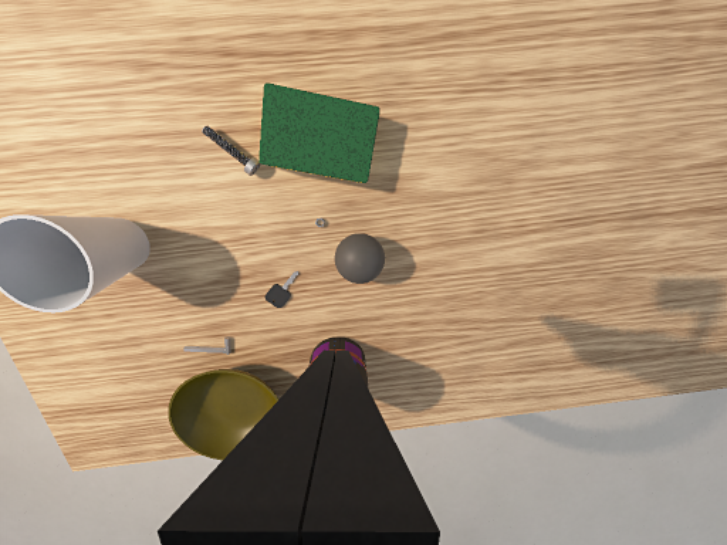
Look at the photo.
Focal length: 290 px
### Estimate how far from the lens the ball @ (359, 259) is. Answer in a sentence.
The ball @ (359, 259) appears at a camera distance of 294 millimetres.

### So is the spot at pixel (358, 267) further from the camera than 700 millimetres, would you say? True or false?
false

### From the camera's point of view, is the hex key @ (212, 349) more than 900 millimetres away? True or false?
false

### how far away is the sponge @ (317, 134) from the camera in this shot
Answer in a sentence.
In this image, the depth of the sponge @ (317, 134) is roughly 277 millimetres.

